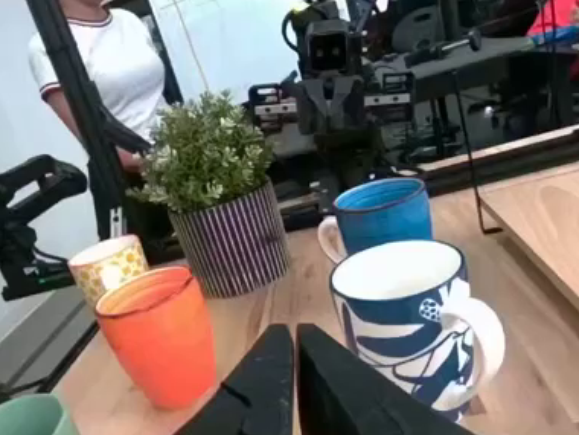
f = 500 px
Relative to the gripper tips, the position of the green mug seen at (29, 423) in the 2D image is lower.
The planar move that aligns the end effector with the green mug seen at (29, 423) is 154 millimeters to the left and 156 millimeters down.
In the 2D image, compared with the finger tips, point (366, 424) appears lower.
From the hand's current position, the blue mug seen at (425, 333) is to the right.
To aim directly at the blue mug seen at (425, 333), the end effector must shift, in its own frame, down.
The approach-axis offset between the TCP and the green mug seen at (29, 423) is 165 millimeters.
